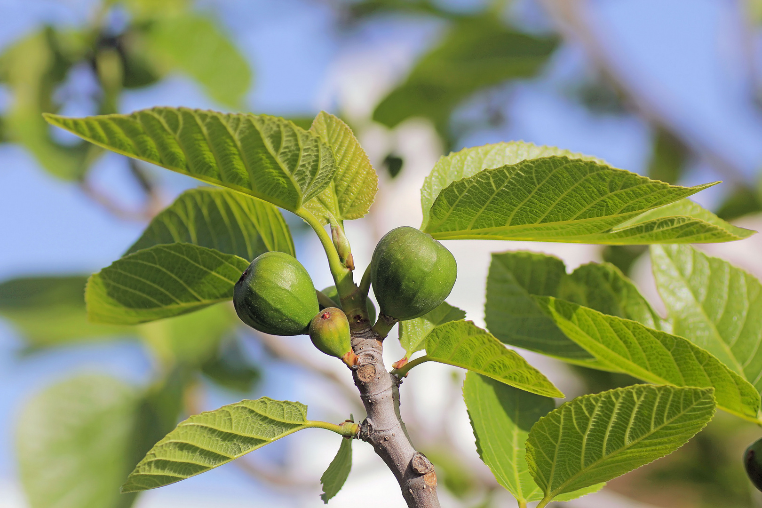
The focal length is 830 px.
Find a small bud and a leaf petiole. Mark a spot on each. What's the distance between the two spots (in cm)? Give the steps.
Small bud: at (332, 334), depth ~ 31.0 cm
Leaf petiole: at (330, 254), depth ~ 33.1 cm
Difference in the image plane ~ 3.0 cm
Depth difference = 33.1 - 31.0 = 2.1 cm
Straight-line distance = sqrt(difference in the image plane**2 + depth difference**2) = sqrt(3.0**2 + 2.1**2) = 3.7 cm
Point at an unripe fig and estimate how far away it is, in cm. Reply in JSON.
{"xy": [410, 273], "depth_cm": 30.8}
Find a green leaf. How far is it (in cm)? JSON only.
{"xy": [565, 206], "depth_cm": 30.9}
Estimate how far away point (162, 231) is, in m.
0.40
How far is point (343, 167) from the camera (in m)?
0.34
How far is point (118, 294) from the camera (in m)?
0.36
